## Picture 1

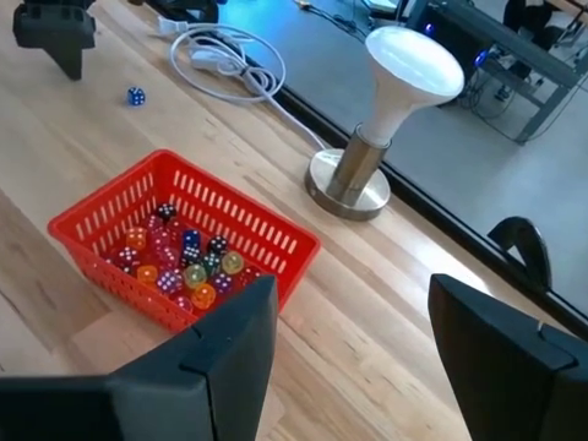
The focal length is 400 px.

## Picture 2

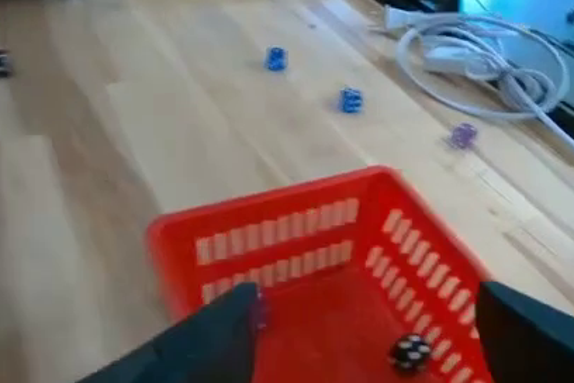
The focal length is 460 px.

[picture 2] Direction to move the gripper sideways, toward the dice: right.
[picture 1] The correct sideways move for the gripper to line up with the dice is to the left.
